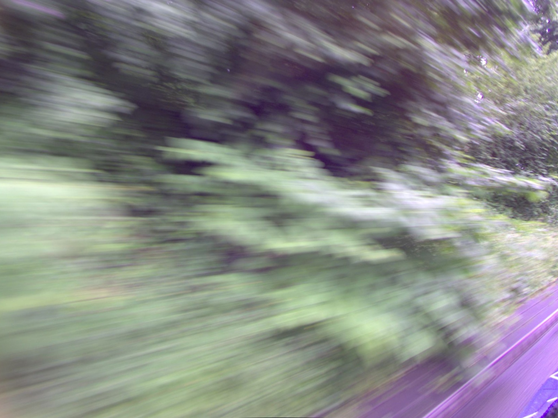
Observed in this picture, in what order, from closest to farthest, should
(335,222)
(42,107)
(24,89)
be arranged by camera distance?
(335,222), (42,107), (24,89)

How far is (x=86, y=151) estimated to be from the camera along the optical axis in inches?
156

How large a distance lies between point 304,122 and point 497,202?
11.5 m

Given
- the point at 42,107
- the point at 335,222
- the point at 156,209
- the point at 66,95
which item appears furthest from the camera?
the point at 156,209

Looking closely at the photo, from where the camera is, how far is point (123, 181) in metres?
4.18

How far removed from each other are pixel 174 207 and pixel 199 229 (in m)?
0.48

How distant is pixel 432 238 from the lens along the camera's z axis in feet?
12.4

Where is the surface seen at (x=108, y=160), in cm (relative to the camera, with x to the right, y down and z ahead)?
(-208, -57, 427)

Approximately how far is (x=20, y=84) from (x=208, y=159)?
2.07m

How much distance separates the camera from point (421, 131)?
15.2 feet

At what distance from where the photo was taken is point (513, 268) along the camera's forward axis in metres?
6.13

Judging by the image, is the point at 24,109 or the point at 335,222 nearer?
the point at 335,222

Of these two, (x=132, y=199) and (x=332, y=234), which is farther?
(x=132, y=199)

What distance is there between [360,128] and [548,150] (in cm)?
1107

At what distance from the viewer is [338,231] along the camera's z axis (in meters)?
3.07

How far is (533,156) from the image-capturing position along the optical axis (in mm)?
12891

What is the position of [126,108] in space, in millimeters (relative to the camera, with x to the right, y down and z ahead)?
(-1967, -1250, 4488)

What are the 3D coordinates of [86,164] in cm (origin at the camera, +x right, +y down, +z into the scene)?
(-214, -47, 386)

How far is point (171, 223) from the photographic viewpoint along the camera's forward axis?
160 inches

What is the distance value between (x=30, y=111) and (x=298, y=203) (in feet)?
9.62

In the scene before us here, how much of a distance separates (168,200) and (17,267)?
1.73 metres

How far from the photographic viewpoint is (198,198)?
13.8 ft
